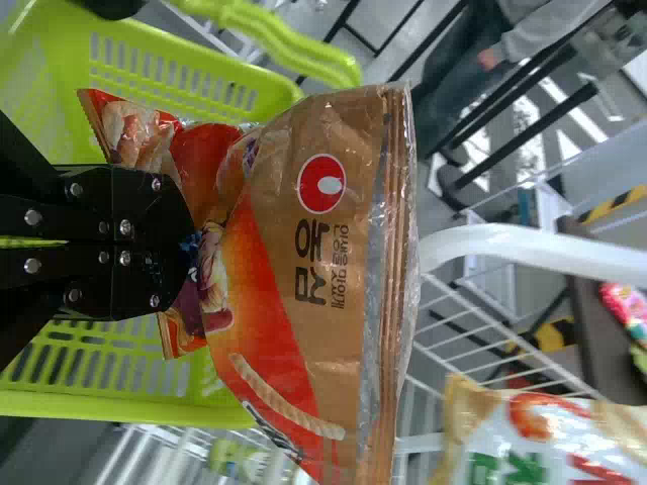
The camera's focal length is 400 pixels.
[INFO] camera range to the spot at pixel x=267, y=201: 11.7 centimetres
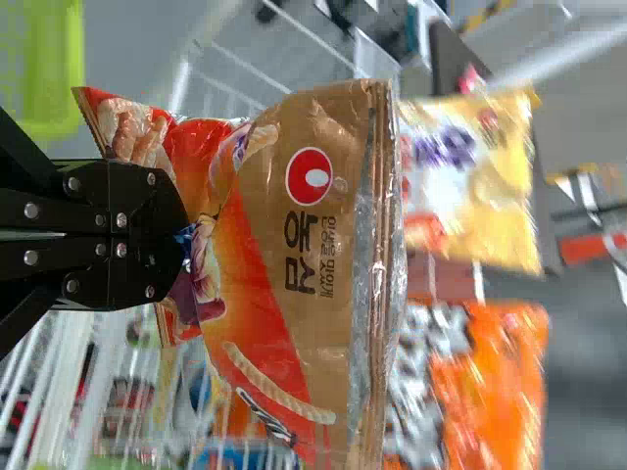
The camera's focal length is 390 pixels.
[INFO] camera range to the spot at pixel x=145, y=129: 15.4 centimetres
